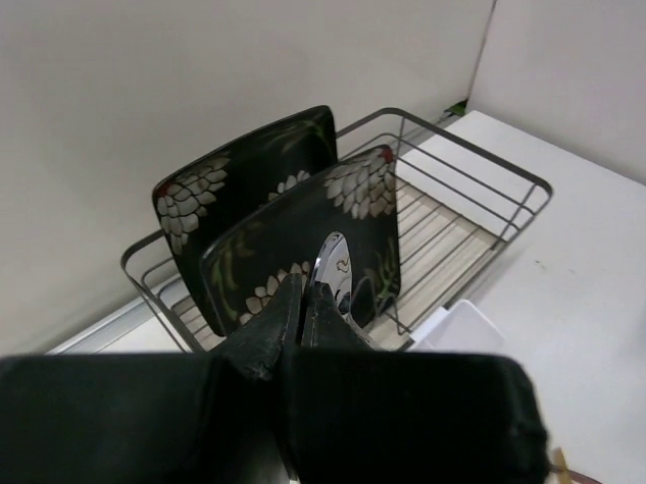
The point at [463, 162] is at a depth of 0.704 metres.
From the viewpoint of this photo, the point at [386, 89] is 0.636 metres away.
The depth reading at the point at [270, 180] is 0.387 metres.
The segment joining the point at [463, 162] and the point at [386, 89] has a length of 0.192 metres.
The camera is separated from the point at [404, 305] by 0.476 metres.
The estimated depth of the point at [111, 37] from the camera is 0.335 metres.
